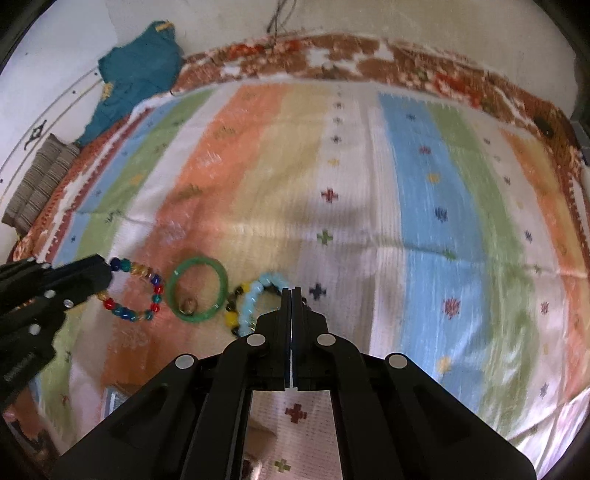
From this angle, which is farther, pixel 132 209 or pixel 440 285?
pixel 132 209

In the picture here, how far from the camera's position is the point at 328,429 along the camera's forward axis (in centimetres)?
14.0

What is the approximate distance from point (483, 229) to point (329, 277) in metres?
0.218

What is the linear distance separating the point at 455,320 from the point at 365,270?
0.366 ft

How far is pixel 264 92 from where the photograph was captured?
41.3cm

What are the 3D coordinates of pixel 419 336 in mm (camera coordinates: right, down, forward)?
(115, 87, 173)

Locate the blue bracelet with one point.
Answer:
(254,294)

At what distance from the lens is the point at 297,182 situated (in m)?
0.272

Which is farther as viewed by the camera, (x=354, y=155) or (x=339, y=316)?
(x=354, y=155)

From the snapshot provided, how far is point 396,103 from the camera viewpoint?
1.219ft

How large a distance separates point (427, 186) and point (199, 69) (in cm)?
76.7

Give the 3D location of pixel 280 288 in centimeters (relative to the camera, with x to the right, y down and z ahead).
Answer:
(-1.3, 4.3, 20.7)

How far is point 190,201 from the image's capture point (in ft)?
0.920

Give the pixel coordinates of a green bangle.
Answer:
[197,288]

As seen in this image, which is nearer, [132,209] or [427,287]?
[427,287]

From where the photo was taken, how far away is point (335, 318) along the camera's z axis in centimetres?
19.2

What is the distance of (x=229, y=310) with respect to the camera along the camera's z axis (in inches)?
8.10

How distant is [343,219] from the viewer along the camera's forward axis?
239 mm

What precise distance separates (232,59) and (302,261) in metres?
0.736
